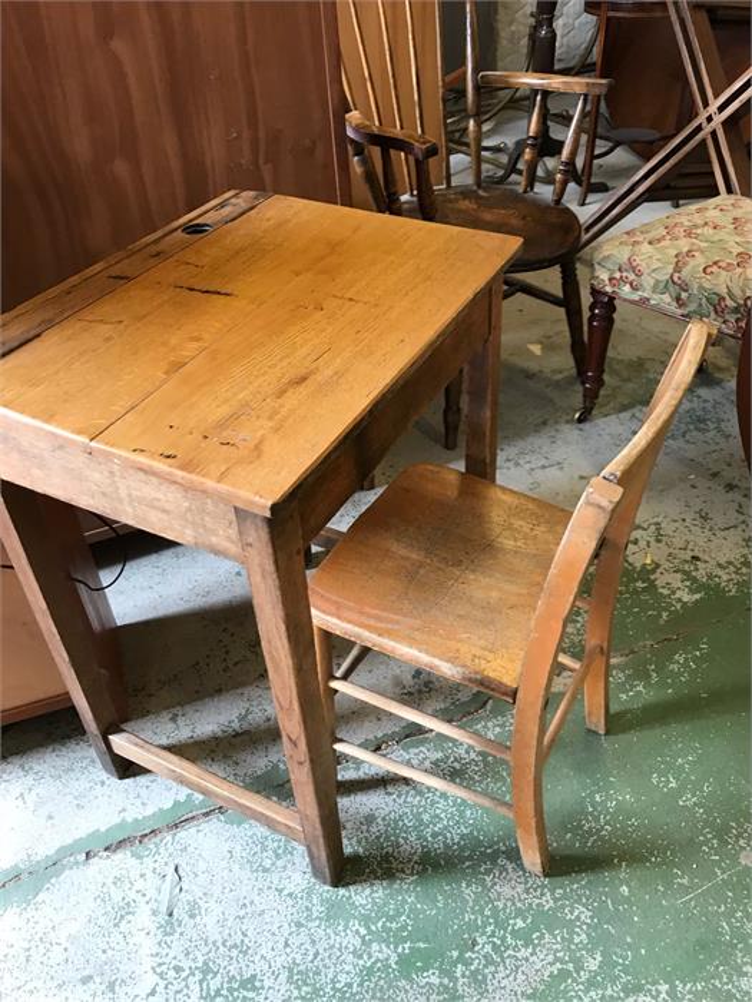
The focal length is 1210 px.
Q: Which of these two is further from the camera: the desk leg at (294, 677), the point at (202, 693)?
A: That would be the point at (202, 693).
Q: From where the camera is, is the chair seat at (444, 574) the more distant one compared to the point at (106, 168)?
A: no
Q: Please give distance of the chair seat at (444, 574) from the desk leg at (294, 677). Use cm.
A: roughly 32.2 cm
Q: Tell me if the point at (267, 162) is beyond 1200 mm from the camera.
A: yes
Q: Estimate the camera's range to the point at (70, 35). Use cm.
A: Approximately 191.7 cm.
